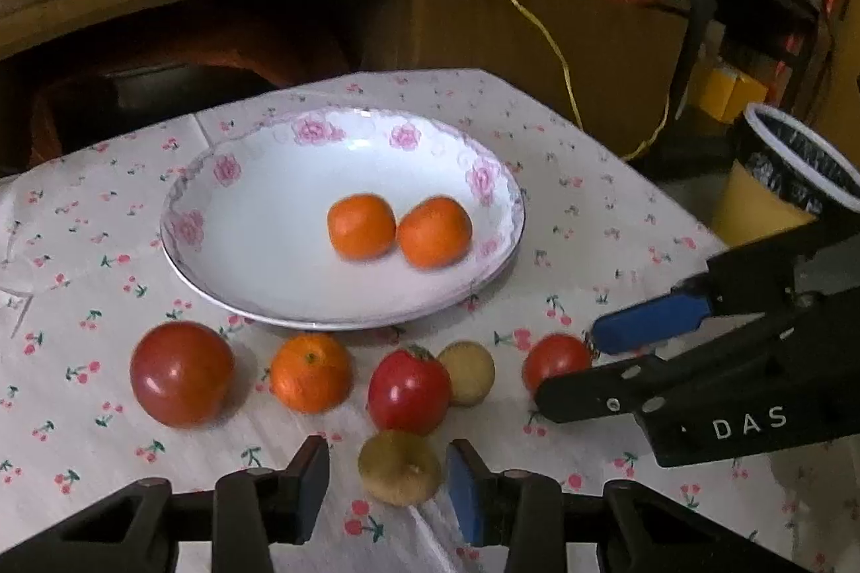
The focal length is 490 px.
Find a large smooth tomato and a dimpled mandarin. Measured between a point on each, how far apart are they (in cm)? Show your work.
Large smooth tomato: pixel (182, 372), depth ~ 16.9 cm
Dimpled mandarin: pixel (312, 372), depth ~ 18.6 cm
Gap across the image ~ 4.6 cm
Depth gap = 18.6 - 16.9 = 1.7 cm
Distance = sqrt(gap across the image**2 + depth gap**2) = sqrt(4.6**2 + 1.7**2) = 4.9 cm
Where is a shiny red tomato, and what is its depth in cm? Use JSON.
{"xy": [408, 388], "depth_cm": 17.5}
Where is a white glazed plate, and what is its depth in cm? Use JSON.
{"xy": [226, 245], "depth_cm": 24.5}
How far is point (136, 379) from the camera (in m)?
0.169
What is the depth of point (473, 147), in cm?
27.3
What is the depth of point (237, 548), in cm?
7.1
